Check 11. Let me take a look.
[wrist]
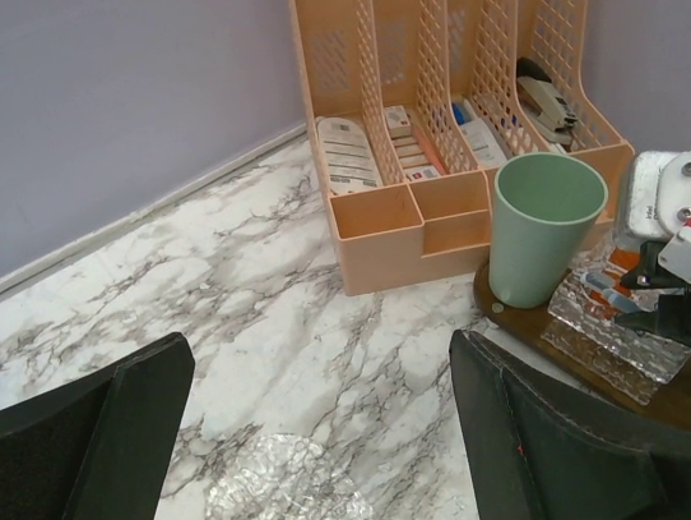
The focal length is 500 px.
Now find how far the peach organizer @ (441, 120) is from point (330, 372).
It's about 34.5cm.

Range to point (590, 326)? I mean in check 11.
Point (590, 326) sits about 39.0cm away.

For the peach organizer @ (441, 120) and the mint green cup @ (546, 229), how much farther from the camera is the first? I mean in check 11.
It's 24.8cm farther away.

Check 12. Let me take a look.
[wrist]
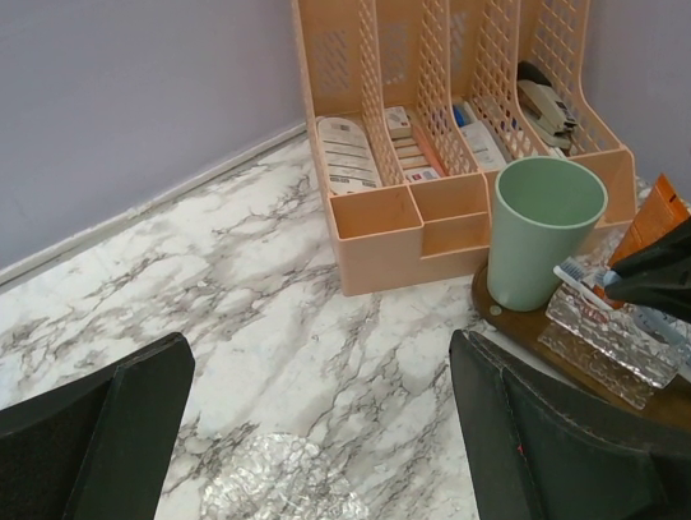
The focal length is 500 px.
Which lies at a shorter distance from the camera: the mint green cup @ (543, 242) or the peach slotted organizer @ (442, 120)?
The mint green cup.

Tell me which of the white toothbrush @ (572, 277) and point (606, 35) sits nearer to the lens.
The white toothbrush @ (572, 277), I think.

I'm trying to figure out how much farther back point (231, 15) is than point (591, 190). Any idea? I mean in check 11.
That's about 19.4cm.

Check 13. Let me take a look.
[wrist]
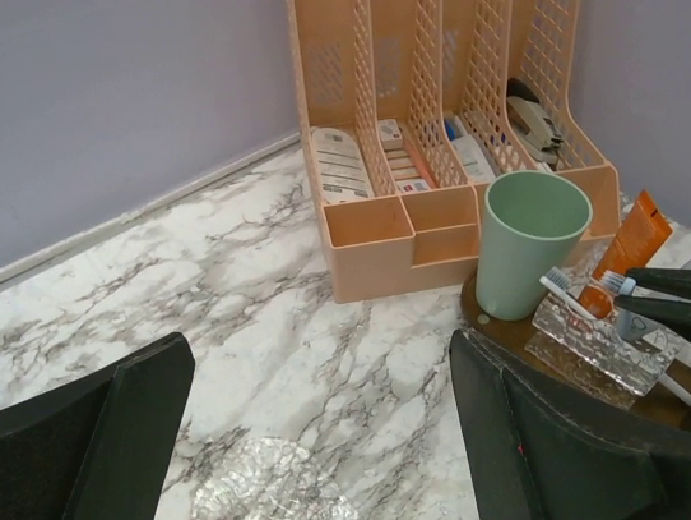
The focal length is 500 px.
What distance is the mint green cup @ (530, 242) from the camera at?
It's roughly 39.3cm from the lens.

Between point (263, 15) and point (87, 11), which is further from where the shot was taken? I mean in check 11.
Point (263, 15) is further away.

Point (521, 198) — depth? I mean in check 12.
Around 45.2cm.

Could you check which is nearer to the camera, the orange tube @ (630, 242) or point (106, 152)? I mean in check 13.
The orange tube @ (630, 242), by the look of it.

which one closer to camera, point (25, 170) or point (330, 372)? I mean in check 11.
That's point (330, 372).

